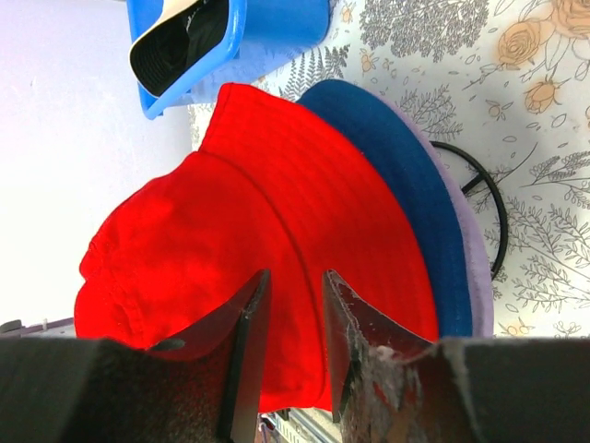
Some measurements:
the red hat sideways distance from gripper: left: 0.4 inches
